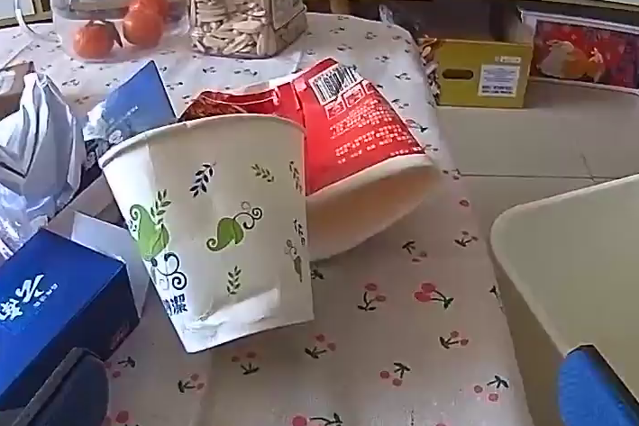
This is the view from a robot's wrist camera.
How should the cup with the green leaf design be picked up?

Grip it gently by its sides, since thin paper crumples easily if squeezed hard.

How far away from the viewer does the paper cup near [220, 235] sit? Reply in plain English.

Looks like 7.7 inches.

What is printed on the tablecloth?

It has small red cherries with dark stems and leaves scattered over a pale background.

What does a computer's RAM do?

It temporarily holds the data and programs the computer is using so they can be reached quickly.

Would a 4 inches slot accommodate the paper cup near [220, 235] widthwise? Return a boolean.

True

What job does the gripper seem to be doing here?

It seems to be clearing used paper containers off the table, perhaps into the pale bin on the right.

